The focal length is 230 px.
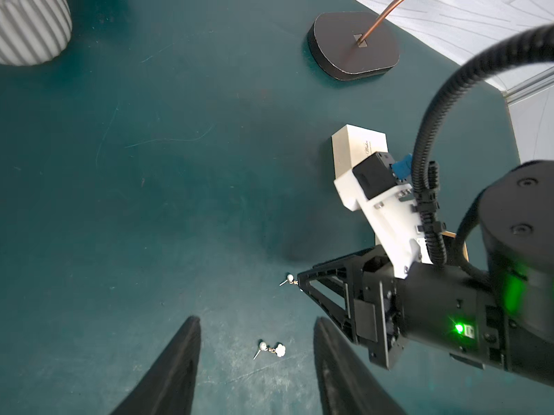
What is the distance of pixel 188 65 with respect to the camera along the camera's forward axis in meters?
0.294

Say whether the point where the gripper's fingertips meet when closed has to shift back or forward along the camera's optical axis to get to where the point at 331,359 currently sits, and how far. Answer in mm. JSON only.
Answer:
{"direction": "back", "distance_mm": 17}

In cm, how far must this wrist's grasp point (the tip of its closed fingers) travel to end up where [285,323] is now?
20.4

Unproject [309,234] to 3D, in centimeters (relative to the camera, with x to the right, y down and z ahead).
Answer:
(4.3, 3.4, 32.2)

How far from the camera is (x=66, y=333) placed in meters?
0.195

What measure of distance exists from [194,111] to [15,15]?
164 millimetres

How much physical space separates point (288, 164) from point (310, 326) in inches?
7.88

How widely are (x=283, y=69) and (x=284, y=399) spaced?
41.5cm

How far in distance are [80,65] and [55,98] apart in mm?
46

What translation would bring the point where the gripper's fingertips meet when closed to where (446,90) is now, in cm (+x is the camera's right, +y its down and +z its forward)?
(8.7, -10.0, 1.9)

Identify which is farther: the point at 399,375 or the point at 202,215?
the point at 399,375

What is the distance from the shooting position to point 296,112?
0.357 m

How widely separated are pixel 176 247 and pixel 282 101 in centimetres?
24.7

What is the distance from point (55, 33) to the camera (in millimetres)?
199

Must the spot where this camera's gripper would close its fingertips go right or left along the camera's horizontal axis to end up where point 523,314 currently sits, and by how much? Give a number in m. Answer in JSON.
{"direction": "right", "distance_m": 0.122}

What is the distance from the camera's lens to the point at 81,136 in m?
0.226

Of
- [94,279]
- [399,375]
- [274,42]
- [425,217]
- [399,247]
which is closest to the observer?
[425,217]

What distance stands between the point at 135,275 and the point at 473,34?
0.826m

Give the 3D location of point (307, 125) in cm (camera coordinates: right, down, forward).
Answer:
(4.5, -12.0, 36.1)

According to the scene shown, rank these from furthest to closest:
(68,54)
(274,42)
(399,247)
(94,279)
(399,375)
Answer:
(274,42) > (399,375) > (68,54) > (94,279) > (399,247)

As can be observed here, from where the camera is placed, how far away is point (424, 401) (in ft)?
1.149

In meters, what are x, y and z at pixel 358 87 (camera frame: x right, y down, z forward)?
(0.146, -0.206, 0.432)

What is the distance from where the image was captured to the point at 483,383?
40.7cm

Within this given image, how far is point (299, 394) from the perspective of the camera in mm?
274

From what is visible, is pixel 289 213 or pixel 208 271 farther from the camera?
pixel 289 213

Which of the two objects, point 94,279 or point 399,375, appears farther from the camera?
point 399,375

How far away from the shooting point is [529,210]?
0.374ft
